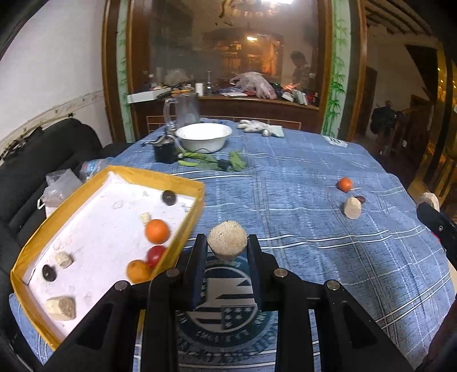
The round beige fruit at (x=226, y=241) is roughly 2.6 centimeters across.
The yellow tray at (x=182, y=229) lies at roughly 21.4 centimeters from the camera.
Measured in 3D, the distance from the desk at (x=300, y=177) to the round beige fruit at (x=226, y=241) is 31.7 centimeters.
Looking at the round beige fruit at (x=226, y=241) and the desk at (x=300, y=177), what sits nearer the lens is the round beige fruit.
